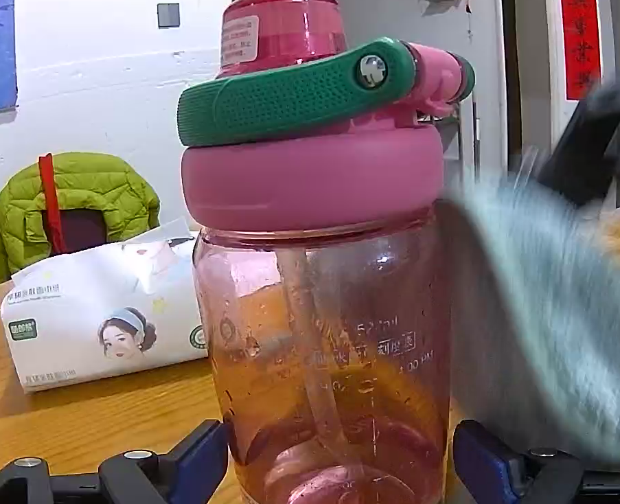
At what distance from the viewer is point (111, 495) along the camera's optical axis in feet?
0.27

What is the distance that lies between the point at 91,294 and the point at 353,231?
0.911 feet

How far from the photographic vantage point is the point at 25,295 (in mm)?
312

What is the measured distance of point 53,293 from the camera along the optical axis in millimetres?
317

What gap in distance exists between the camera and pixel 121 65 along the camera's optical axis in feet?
5.13

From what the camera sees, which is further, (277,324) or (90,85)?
(90,85)

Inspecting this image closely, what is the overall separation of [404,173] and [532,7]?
302.9 centimetres

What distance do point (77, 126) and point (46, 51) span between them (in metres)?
0.28

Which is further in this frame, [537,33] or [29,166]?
[537,33]

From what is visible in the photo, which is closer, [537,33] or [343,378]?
[343,378]

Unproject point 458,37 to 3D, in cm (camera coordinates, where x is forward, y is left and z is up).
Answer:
(283.0, -87.1, 132.7)

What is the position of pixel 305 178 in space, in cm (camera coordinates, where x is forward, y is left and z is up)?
(9.4, 0.1, 1.4)

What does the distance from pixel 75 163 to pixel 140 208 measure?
0.24 m

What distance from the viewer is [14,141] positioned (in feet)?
4.43

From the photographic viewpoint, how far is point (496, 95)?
9.061 feet

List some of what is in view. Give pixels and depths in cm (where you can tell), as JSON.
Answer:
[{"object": "green puffer jacket", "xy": [69, 209], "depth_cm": 133.4}, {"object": "pink screw lid", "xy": [310, 181], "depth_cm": 9.4}, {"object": "pink water bottle", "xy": [331, 347]}, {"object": "green carry handle", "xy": [295, 97], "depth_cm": 9.1}]

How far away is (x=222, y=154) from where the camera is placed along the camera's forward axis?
0.10m

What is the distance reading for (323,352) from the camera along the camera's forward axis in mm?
103
